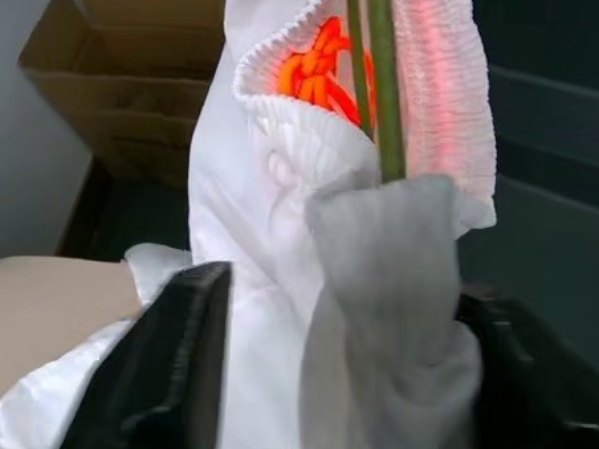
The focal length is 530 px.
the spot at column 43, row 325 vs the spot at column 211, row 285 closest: the spot at column 211, row 285
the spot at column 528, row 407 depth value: 6.4 cm
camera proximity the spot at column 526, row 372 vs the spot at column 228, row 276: the spot at column 526, row 372
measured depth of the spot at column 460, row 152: 14.5 cm
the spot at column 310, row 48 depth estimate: 14.3 cm
